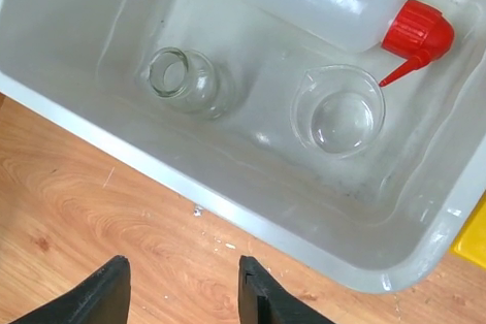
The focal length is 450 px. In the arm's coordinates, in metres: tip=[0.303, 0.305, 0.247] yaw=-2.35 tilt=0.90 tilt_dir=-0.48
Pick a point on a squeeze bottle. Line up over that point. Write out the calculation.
Squeeze bottle: pixel (320, 0)
Spot straight below the gripper: (291, 227)
Error right in the picture ≈ 0.027 m
Error up in the picture ≈ 0.158 m
Picture right, in the arm's axes = (cos(yaw), sin(yaw)) = (cos(-2.35), sin(-2.35)) = (-0.703, -0.711)
Picture up, in the arm's axes = (-sin(yaw), cos(yaw)) = (0.711, -0.703)
Move = error right × picture right + error up × picture up = 0.027 × (-0.703, -0.711) + 0.158 × (0.711, -0.703) = (0.093, -0.130) m
Goal = tip + move = (0.303, 0.305) + (0.093, -0.130) = (0.396, 0.175) m
Distance to move = √(0.093² + (-0.130)²) = 0.160 m
Lined up already (within 0.02 m)? 0.160 ≥ 0.02, so no
